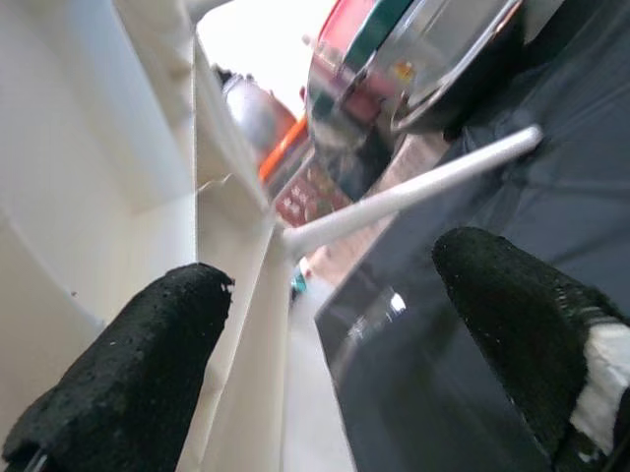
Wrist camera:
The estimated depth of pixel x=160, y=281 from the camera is 9 cm.
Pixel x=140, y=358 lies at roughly 6 cm from the camera.
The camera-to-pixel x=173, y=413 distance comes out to 7 cm.
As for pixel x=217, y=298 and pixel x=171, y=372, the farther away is pixel x=217, y=298.
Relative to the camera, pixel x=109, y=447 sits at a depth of 5 cm.
